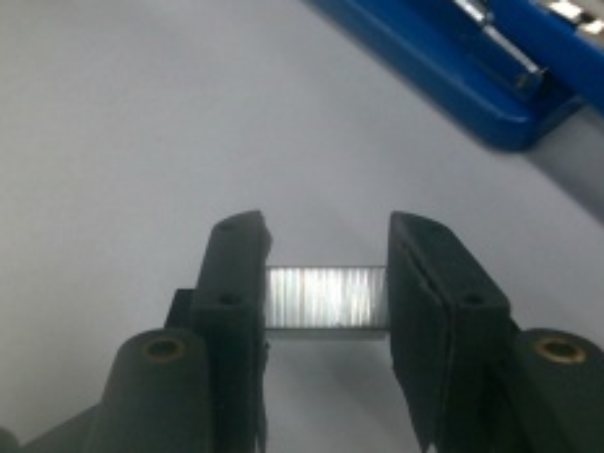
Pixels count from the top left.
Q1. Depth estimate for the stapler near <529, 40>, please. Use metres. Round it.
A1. 0.14 meters

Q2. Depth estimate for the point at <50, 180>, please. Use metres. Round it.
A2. 0.15 meters

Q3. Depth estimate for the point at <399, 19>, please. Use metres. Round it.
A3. 0.16 meters

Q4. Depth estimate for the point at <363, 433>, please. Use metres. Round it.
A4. 0.12 meters

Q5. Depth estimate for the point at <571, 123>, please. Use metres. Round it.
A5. 0.16 meters

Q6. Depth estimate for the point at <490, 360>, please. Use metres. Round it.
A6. 0.07 meters

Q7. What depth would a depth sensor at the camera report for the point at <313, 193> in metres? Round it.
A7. 0.15 meters

